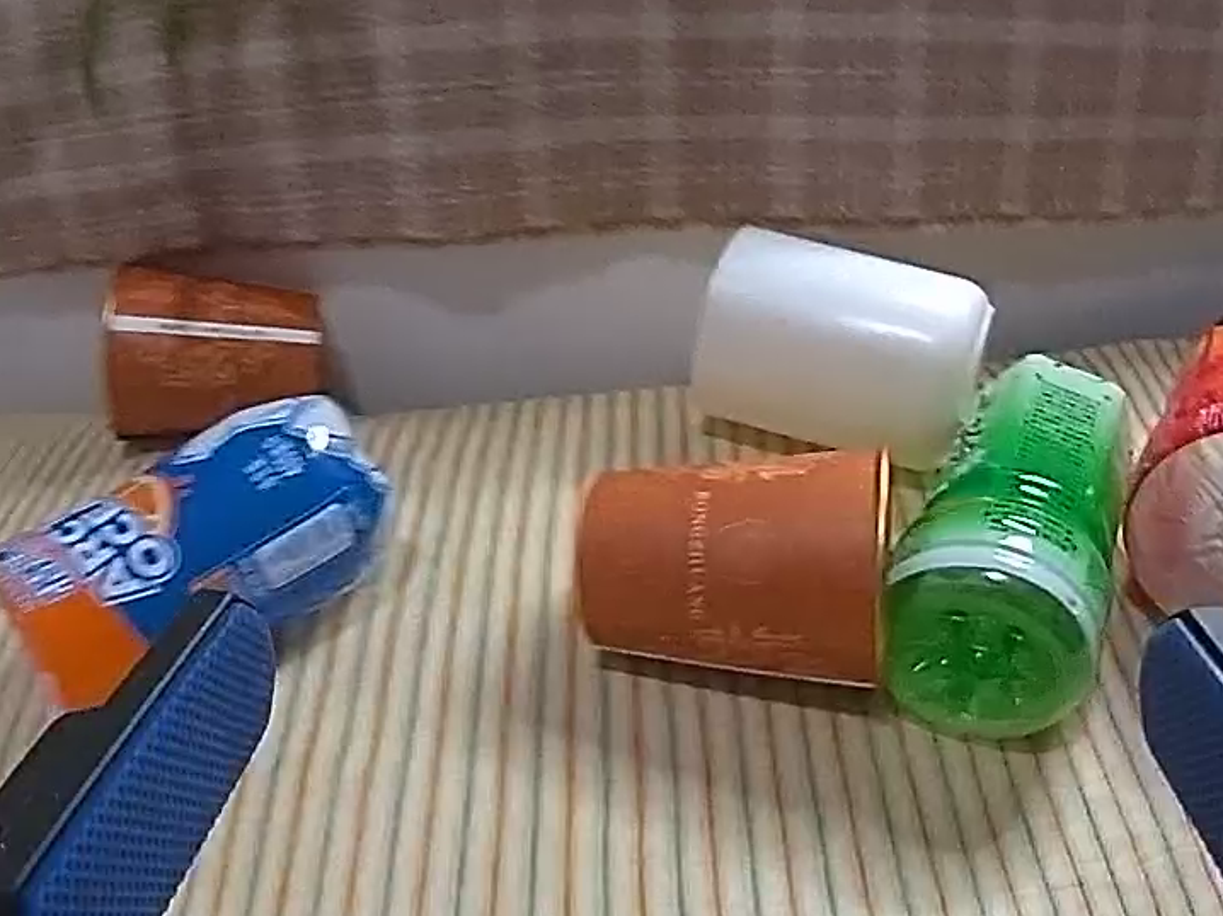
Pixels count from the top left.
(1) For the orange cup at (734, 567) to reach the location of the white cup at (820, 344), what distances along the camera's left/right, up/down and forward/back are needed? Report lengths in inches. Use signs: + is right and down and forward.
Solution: (+1.3, -2.2, +3.5)
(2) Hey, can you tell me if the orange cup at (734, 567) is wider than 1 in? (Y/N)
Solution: Y
